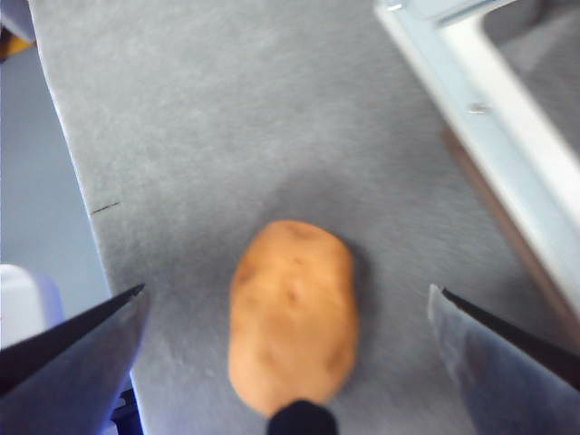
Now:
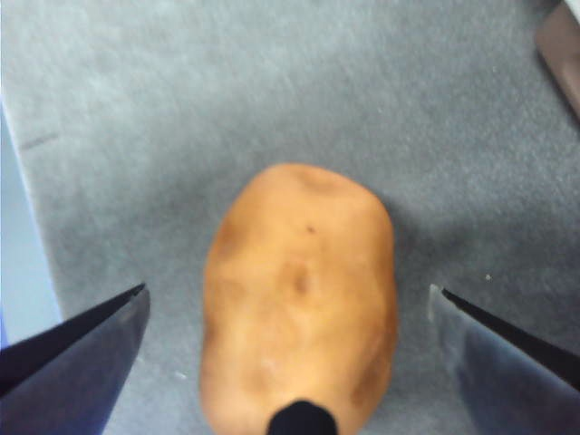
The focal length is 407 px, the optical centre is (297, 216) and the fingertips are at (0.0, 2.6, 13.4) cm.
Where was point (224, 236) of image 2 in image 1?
[243, 267]
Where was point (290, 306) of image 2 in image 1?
[286, 309]
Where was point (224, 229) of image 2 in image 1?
[242, 263]
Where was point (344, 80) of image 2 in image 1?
[320, 162]
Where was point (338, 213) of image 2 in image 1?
[315, 251]
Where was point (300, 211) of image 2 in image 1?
[291, 250]
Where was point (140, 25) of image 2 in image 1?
[178, 127]
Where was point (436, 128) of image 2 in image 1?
[382, 193]
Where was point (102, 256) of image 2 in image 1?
[152, 287]
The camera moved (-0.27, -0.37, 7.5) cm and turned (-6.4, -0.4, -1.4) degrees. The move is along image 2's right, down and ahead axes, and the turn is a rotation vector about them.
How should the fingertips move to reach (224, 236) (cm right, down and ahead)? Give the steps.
In image 1: (243, 267)
Lens distortion: small
Corrected for the turn = (243, 267) rotated by (6.4, 0.4, 1.4) degrees = (246, 220)
Shift in x = 246 − 224 = 22 px
Pixels from centre = 246 − 297 = -51 px
Depth = (focal length × move right − pixels from centre × move ahead) / shift = (407 × (-0.27) − (-51) × 7.5) / 22 = (-109.89 − (-382.5)) / 22 = 272.61 / 22 = 12.4 cm
Right of the camera = (x − centre x) × depth / focal length = (224 − 297) × 12.4 / 407 = -2.2 cm
Down from the camera = (y − centre y) × depth / focal length = (236 − 216) × 12.4 / 407 = 0.6 cm
Offset = (right, down, depth) − fingertips = (-2.2, 0.6, 12.4) − (0.0, 2.6, 13.4) = (-2.2, -2.0, -1.0) cm
Is that point where the fingertips would close? no
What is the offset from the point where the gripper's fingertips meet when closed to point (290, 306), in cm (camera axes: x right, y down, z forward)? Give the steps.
In image 1: (286, 309)
Lens distortion: small
Corrected for the turn = (286, 309) rotated by (6.4, 0.4, 1.4) degrees = (287, 262)
Shift in y = 262 − 306 = -44 px
Pixels from centre = 262 − 216 = 46 px
Depth = (focal length × move down − pixels from centre × move ahead) / shift = (407 × (-0.37) − 46 × 7.5) / (-44) = (-150.59 − 345) / (-44) = -495.59 / (-44) = 11.3 cm
Right of the camera = (x − centre x) × depth / focal length = (290 − 297) × 11.3 / 407 = -0.2 cm
Down from the camera = (y − centre y) × depth / focal length = (306 − 216) × 11.3 / 407 = 2.5 cm
Offset = (right, down, depth) − fingertips = (-0.2, 2.5, 11.3) − (0.0, 2.6, 13.4) = (-0.2, -0.1, -2.1) cm
Is that point where the fingertips would close? yes
